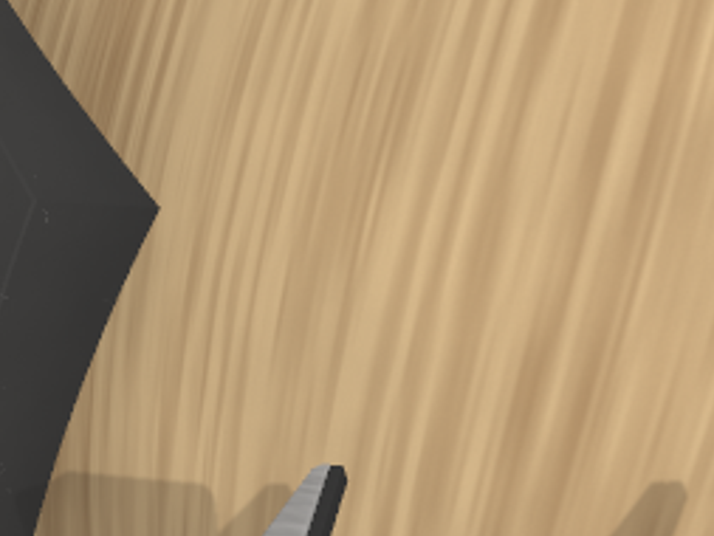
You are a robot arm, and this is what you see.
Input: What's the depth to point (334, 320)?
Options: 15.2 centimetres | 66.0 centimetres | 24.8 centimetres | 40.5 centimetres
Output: 15.2 centimetres
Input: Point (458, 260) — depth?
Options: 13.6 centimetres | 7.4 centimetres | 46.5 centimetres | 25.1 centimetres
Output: 13.6 centimetres
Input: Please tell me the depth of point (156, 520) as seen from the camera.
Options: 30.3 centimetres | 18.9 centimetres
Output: 18.9 centimetres
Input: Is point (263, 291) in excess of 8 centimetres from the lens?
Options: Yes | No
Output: Yes
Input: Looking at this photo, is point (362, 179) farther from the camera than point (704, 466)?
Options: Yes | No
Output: Yes
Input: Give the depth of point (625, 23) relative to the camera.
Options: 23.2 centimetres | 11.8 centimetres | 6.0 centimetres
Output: 11.8 centimetres
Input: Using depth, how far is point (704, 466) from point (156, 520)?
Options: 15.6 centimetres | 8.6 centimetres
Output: 15.6 centimetres
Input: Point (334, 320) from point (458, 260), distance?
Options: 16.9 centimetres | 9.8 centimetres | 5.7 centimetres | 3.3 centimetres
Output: 3.3 centimetres
